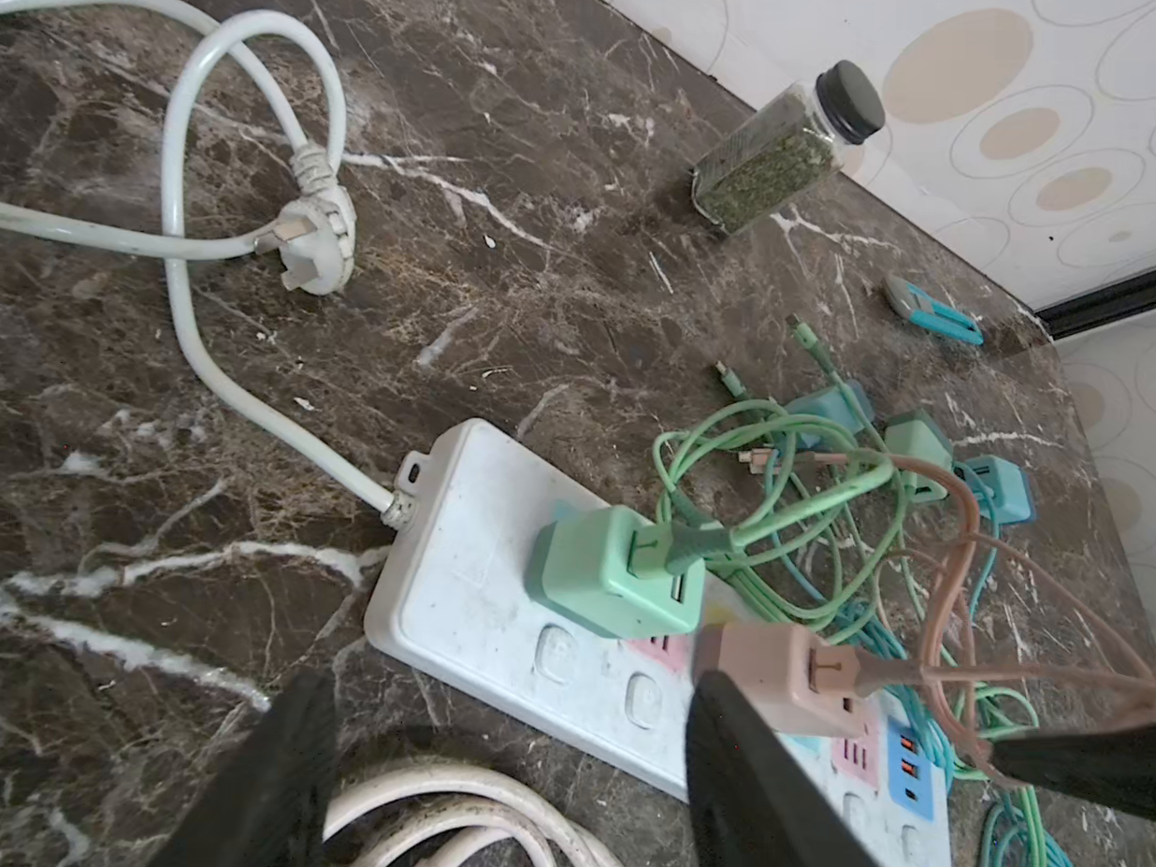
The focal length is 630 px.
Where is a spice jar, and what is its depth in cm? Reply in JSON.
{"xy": [785, 148], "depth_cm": 36.0}
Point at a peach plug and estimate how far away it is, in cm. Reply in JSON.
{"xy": [775, 662], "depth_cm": 21.8}
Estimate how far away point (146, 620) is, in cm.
18.4
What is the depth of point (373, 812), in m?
0.198
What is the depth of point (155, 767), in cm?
17.5
